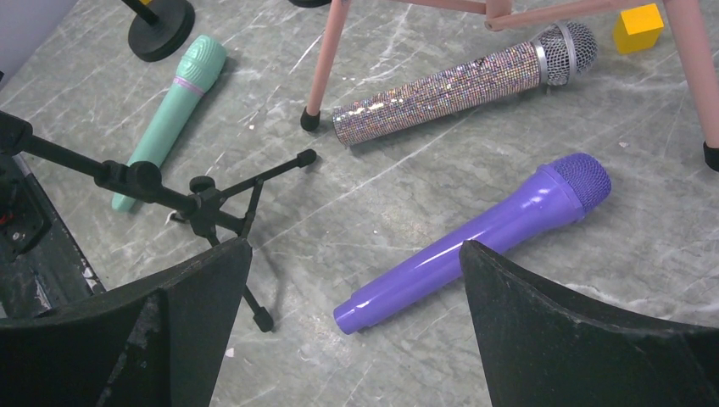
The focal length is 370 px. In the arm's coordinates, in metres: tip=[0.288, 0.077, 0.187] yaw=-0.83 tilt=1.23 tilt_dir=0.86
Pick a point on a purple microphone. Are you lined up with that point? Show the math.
Purple microphone: pixel (567, 186)
Spot straight below the gripper: (420, 287)
Offset right in the picture ≈ 0.111 m
Offset up in the picture ≈ 0.064 m
Picture right, in the arm's axes = (cos(yaw), sin(yaw)) = (cos(-0.83), sin(-0.83)) = (0.675, -0.738)
Picture up, in the arm's axes = (-sin(yaw), cos(yaw)) = (0.738, 0.675)
Move = offset right × picture right + offset up × picture up = 0.111 × (0.675, -0.738) + 0.064 × (0.738, 0.675) = (0.122, -0.039) m
Goal = tip + move = (0.288, 0.077) + (0.122, -0.039) = (0.410, 0.038) m
Distance to move = √(0.122² + (-0.039)²) = 0.128 m
Lined up (within 0.02 m)? 0.128 ≥ 0.02, so no
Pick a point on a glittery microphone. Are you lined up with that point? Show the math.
Glittery microphone: pixel (555, 57)
Spot straight below the gripper: (420, 287)
Offset right in the picture ≈ 0.121 m
Offset up in the picture ≈ 0.175 m
Picture right, in the arm's axes = (cos(yaw), sin(yaw)) = (cos(-0.83), sin(-0.83)) = (0.675, -0.738)
Picture up, in the arm's axes = (-sin(yaw), cos(yaw)) = (0.738, 0.675)
Move = offset right × picture right + offset up × picture up = 0.121 × (0.675, -0.738) + 0.175 × (0.738, 0.675) = (0.211, 0.029) m
Goal = tip + move = (0.288, 0.077) + (0.211, 0.029) = (0.499, 0.106) m
Distance to move = √(0.211² + 0.029²) = 0.213 m
Lined up (within 0.02 m)? 0.213 ≥ 0.02, so no
